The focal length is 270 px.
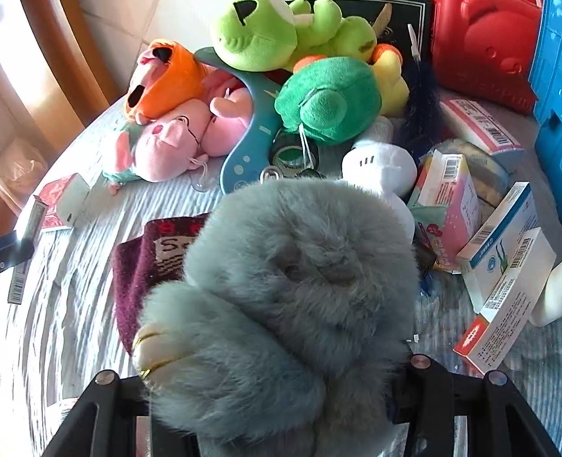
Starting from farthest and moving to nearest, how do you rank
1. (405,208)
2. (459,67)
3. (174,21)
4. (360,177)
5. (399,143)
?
1. (174,21)
2. (459,67)
3. (399,143)
4. (360,177)
5. (405,208)

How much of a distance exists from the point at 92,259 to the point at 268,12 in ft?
1.217

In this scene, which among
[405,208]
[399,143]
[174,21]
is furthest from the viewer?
[174,21]

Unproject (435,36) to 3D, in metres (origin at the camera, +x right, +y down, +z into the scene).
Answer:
(0.252, -0.330, 0.324)

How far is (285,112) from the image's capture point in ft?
0.884

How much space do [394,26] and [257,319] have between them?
49.0 cm

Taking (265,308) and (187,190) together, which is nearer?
(265,308)

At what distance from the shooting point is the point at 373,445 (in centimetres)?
6.6

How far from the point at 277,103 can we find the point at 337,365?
0.264 m

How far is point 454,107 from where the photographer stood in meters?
0.290

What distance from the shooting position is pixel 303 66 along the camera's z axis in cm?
26.1

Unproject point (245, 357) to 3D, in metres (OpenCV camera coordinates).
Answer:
(-0.009, 0.032, 0.064)

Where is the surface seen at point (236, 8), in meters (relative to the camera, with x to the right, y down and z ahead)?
(-0.052, -0.239, 0.225)

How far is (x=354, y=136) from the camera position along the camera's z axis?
0.295 m

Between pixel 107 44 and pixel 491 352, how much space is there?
104.7cm

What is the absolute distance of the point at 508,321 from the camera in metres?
0.155

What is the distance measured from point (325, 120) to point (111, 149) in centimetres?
29.6

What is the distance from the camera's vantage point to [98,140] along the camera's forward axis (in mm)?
509

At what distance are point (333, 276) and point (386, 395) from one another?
4.4 centimetres

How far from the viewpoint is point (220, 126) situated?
32.6cm

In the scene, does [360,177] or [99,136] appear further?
[99,136]

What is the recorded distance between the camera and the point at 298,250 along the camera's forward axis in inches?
3.13

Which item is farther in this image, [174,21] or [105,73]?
[105,73]
